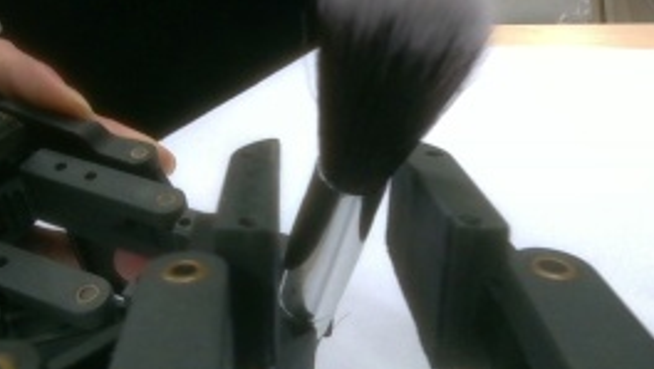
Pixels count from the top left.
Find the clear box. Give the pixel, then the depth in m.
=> This photo doesn't show any clear box.
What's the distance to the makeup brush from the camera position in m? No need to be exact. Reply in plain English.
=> About 0.07m from the camera.
